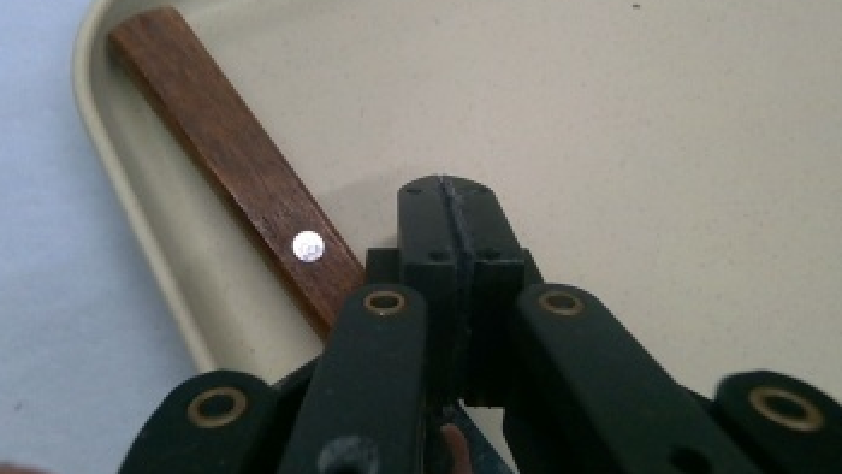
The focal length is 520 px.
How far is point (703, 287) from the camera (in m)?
0.125
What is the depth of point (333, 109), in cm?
12.2
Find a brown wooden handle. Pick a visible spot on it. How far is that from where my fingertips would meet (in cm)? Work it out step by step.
Where the fingertips would meet: at (432, 249), depth ~ 11.4 cm
Brown wooden handle: at (193, 99), depth ~ 10.3 cm
Ahead = object depth - fingertip depth = 10.3 - 11.4 = -1.1 cm
Right of the fingertips ~ -4.8 cm
Down from the fingertips ~ -3.0 cm
Distance = sqrt(ahead**2 + right**2 + down**2) = sqrt((-1.1)**2 + (-4.8)**2 + (-3.0)**2) = 5.8 cm
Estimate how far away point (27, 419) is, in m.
0.092
